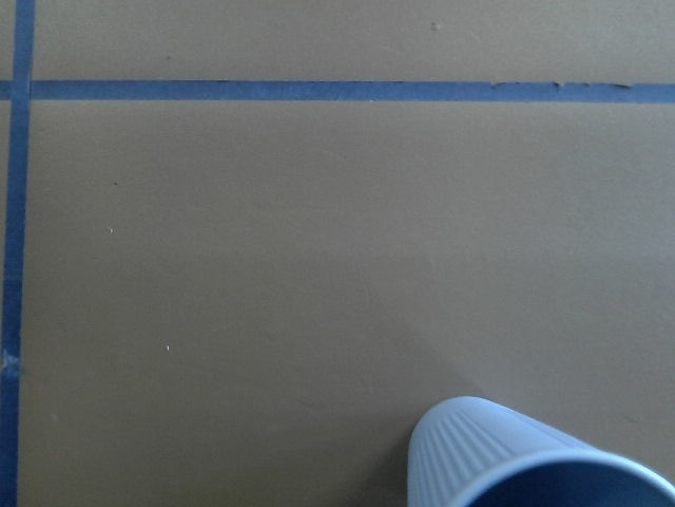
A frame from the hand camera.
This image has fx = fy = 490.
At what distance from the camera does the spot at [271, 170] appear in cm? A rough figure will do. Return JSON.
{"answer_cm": 24}
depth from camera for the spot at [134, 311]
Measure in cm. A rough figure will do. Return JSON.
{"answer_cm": 24}
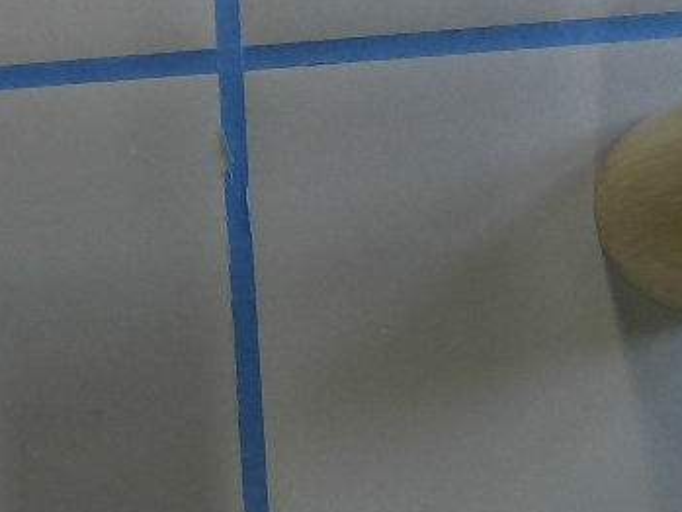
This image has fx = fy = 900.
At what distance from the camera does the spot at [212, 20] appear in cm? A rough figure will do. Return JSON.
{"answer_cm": 36}
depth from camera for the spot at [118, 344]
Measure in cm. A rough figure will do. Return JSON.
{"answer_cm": 36}
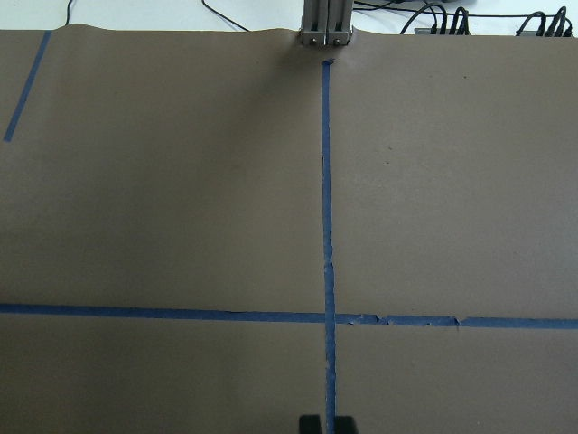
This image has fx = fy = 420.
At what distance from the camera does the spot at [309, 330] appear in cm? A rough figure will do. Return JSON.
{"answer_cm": 42}
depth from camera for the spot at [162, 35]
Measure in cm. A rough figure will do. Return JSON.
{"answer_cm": 60}
